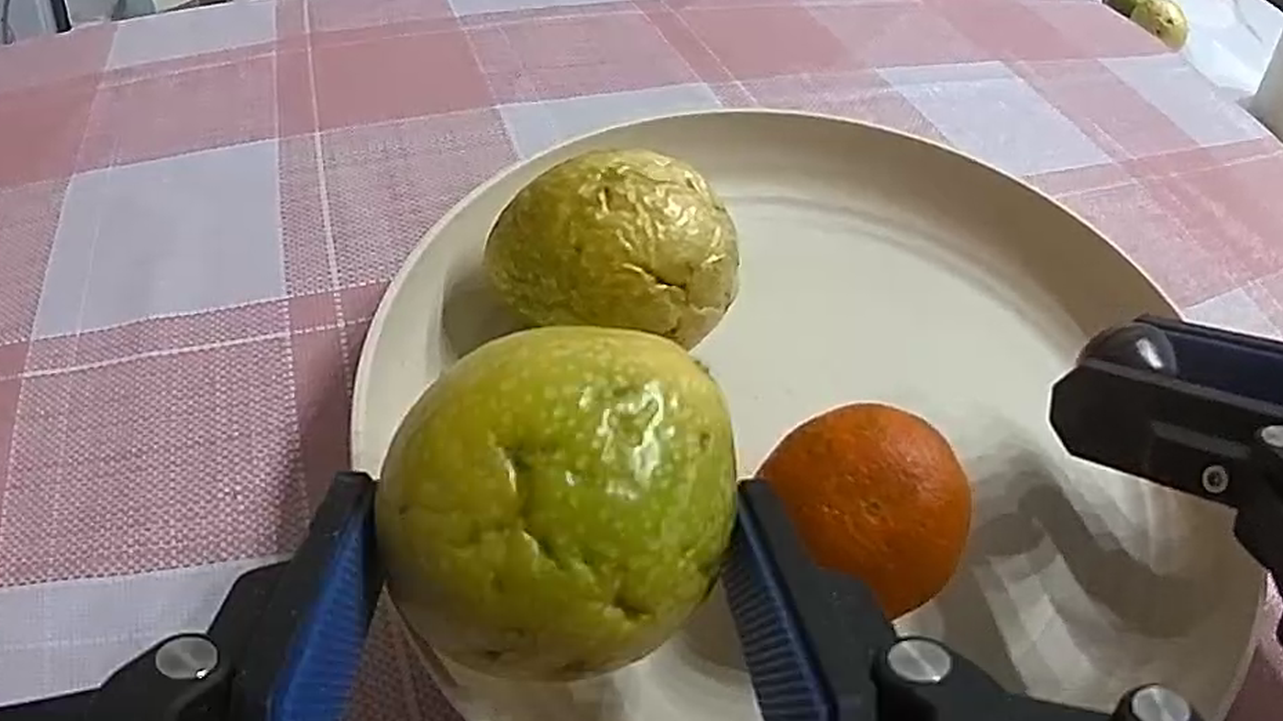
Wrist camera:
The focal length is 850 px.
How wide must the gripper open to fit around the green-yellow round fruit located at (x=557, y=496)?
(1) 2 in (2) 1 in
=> 1
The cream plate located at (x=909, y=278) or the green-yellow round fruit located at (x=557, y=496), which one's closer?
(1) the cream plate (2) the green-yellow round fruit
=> 2
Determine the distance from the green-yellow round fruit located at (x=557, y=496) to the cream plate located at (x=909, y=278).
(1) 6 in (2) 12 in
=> 1
